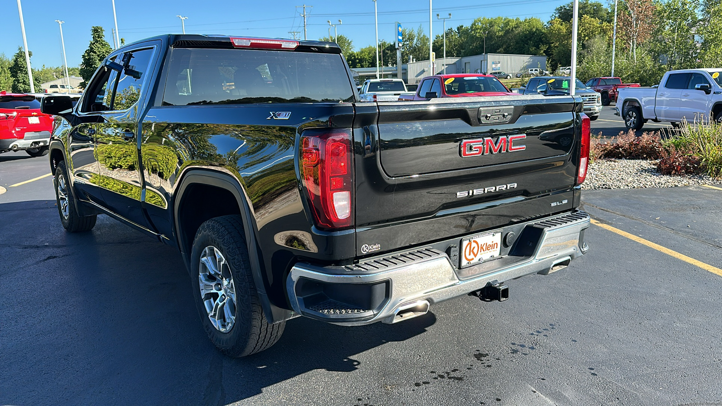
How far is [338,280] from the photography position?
252 cm

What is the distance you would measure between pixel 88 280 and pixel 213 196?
6.70 feet

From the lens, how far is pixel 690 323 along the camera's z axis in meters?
3.75

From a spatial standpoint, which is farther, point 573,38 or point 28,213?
point 573,38

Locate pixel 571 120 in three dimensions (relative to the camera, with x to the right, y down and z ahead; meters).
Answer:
(1.33, -0.52, 3.48)

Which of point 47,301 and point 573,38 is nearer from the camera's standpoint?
point 47,301

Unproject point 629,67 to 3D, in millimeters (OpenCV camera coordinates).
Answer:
(19242, -9710, 39594)

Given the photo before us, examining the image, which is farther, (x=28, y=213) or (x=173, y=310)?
(x=28, y=213)

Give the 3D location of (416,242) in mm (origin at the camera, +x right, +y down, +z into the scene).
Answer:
(285, 204, 2855)

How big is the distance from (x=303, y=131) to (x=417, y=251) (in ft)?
2.78

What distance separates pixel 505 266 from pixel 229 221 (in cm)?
158

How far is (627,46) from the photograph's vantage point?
54.7 meters

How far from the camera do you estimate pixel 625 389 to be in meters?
2.96

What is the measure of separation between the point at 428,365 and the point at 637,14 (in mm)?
54256

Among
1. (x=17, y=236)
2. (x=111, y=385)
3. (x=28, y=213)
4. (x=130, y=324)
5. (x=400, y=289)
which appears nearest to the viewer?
(x=400, y=289)

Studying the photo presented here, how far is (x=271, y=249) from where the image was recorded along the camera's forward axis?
2.79 m

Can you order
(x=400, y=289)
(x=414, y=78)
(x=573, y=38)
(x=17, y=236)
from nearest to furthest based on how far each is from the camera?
(x=400, y=289) < (x=17, y=236) < (x=573, y=38) < (x=414, y=78)

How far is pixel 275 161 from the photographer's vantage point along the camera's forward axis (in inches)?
106

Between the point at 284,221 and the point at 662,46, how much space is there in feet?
118

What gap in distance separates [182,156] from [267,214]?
0.98 m

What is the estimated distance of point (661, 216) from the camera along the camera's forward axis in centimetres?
669

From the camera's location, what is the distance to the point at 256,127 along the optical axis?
9.32 feet

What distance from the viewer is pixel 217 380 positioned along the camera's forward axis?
3.14 m
